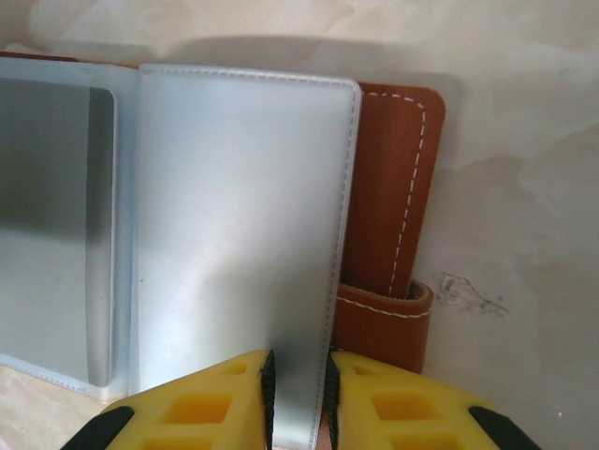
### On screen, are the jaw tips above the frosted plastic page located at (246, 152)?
no

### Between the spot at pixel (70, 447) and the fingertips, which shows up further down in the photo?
the spot at pixel (70, 447)

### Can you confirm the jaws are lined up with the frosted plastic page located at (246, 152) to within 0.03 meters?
no

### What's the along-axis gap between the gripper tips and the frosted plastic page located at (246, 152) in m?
0.009

